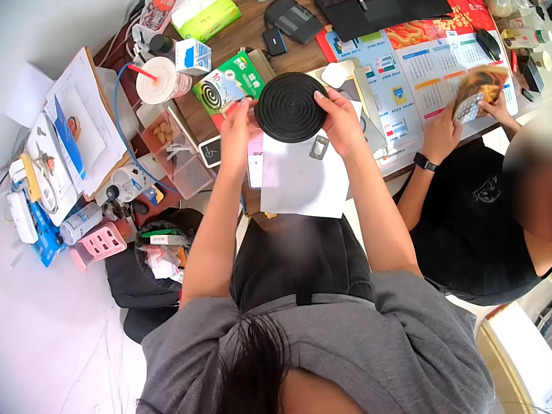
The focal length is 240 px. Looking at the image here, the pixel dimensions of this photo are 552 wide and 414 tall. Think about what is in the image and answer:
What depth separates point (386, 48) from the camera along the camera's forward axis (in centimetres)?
41.6

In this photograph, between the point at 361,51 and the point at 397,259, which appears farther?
the point at 361,51

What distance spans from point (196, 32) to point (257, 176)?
368 millimetres

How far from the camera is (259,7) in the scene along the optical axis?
1.294 feet

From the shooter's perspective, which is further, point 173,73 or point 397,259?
point 173,73

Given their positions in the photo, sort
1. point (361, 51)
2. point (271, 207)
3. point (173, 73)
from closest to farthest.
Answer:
point (173, 73), point (361, 51), point (271, 207)

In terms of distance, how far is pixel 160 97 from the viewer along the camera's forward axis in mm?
386

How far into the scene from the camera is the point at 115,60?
0.487 m

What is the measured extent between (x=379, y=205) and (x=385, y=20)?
0.437 m

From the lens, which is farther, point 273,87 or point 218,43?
point 218,43

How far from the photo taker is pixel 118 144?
1.399 feet

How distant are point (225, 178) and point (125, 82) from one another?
0.531 metres

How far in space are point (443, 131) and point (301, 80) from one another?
0.322 m

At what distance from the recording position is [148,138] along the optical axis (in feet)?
1.856

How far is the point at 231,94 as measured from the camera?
0.458 m

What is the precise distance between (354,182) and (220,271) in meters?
0.259

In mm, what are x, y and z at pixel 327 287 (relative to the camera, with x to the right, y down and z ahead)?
(97, 154, 426)

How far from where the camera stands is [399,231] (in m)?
0.338

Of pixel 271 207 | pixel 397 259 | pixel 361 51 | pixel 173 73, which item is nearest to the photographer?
pixel 397 259

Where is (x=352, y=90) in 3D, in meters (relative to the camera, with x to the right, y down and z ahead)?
(0.163, -0.255, 0.454)

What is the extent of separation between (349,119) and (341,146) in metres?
0.050

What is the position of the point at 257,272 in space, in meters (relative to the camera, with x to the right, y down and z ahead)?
(-0.045, 0.152, 0.539)

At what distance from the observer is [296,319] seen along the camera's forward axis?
0.268 m
